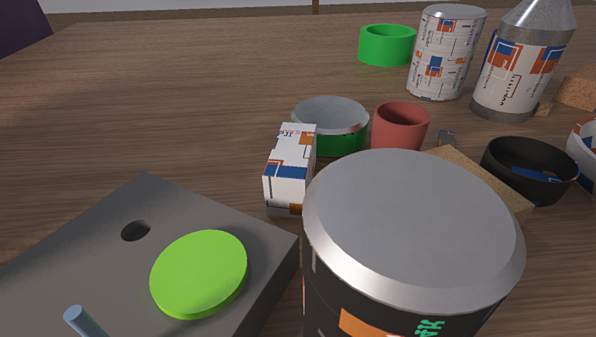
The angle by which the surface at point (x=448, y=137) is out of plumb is 90 degrees.
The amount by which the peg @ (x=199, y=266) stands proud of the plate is 0.006 meters.
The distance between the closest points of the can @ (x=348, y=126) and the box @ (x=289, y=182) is 0.005 meters.
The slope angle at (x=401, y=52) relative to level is 90 degrees.
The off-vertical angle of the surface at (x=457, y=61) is 0 degrees.
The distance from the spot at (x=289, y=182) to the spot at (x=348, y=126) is 0.107 meters.
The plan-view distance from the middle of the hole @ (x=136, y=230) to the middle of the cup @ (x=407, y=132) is 0.236 meters.
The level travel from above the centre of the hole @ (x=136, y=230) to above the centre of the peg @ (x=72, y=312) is 0.083 meters.
